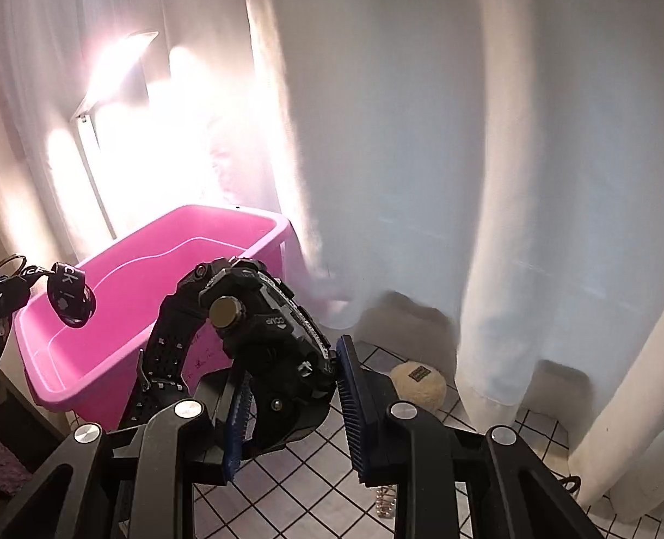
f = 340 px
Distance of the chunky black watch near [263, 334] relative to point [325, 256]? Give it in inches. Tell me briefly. Roughly 10.8 in in a straight line.
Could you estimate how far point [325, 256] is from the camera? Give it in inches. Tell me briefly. Maybe 14.5 in.
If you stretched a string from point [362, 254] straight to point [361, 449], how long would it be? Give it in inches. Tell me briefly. Looks like 12.1 in.
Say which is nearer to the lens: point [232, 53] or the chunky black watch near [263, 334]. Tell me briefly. That would be the chunky black watch near [263, 334].
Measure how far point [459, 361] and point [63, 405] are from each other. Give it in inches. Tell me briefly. The distance is about 15.4 in.
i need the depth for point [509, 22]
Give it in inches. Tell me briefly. 5.9 in.
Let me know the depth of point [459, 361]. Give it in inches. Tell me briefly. Its depth is about 13.6 in.
